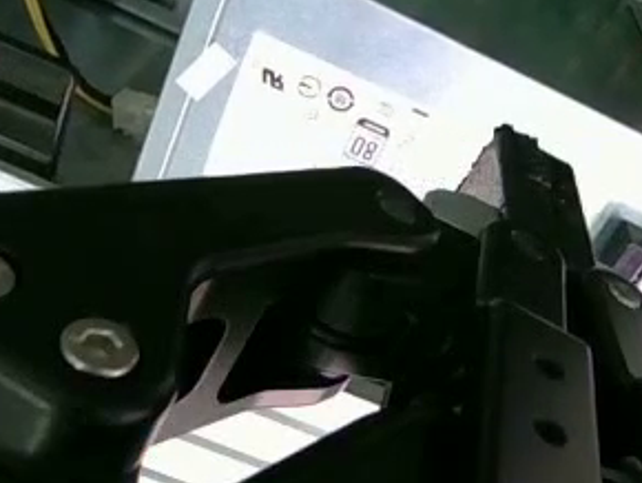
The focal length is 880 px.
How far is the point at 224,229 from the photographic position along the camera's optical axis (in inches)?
3.97

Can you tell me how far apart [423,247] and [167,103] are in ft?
0.428

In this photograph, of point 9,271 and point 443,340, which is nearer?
point 9,271

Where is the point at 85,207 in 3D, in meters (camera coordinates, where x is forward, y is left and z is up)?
(0.096, 0.024, 0.004)

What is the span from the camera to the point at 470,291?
0.369 ft

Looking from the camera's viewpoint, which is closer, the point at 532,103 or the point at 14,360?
the point at 14,360

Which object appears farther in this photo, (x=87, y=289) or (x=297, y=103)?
(x=297, y=103)

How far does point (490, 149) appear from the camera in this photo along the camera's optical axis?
156mm

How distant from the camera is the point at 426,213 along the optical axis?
12.0 cm

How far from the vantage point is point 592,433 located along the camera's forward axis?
8.5 centimetres

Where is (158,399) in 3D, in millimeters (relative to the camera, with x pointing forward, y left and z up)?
(78, 14, -14)

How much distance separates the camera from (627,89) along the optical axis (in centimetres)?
23.1

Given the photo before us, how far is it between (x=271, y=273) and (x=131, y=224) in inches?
0.64

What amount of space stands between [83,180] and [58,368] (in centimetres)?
17.8

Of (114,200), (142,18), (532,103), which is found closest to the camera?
(114,200)

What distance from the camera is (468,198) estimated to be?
14.0 cm

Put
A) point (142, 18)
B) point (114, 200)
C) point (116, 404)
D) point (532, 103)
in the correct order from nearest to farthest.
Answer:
point (116, 404) → point (114, 200) → point (532, 103) → point (142, 18)

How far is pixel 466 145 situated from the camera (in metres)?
0.219

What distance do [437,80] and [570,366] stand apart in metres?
0.128

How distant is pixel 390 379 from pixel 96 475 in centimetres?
4.6

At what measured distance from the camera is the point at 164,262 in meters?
0.092

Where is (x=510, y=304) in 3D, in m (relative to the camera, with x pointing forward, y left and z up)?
(0.102, -0.022, -0.007)

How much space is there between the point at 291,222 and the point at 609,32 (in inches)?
8.02
